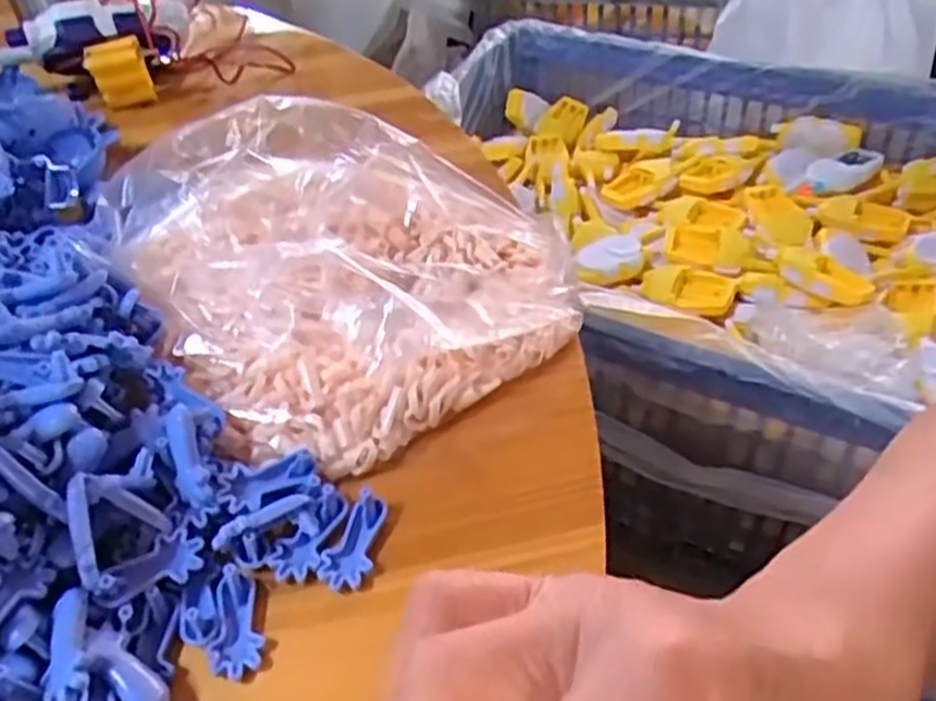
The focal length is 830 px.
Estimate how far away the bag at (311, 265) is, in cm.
39.9
